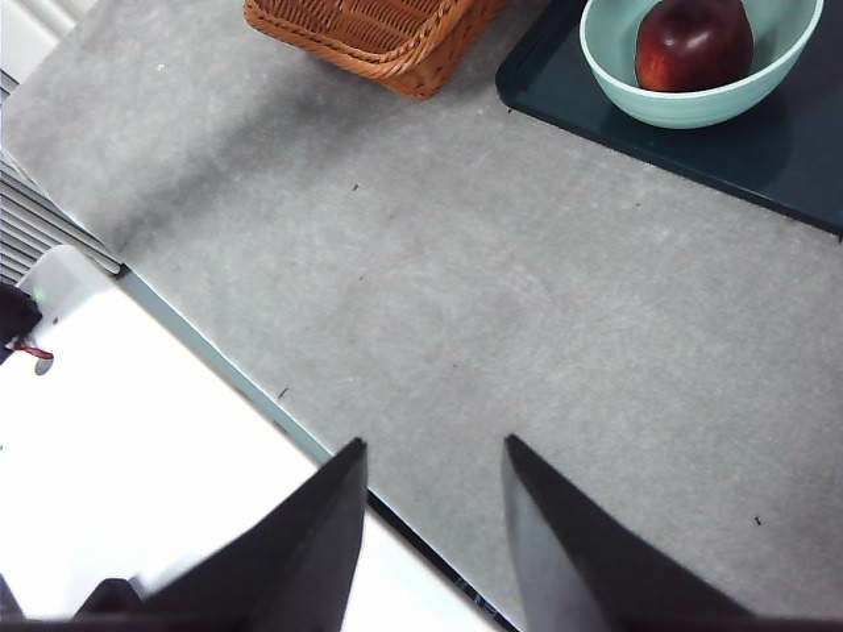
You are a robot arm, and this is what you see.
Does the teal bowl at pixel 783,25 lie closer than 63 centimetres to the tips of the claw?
Yes.
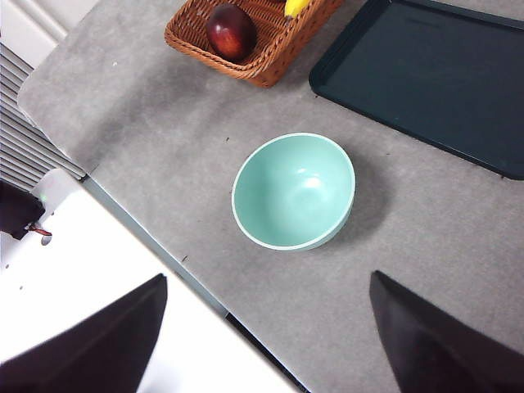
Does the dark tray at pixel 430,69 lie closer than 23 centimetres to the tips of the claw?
No.
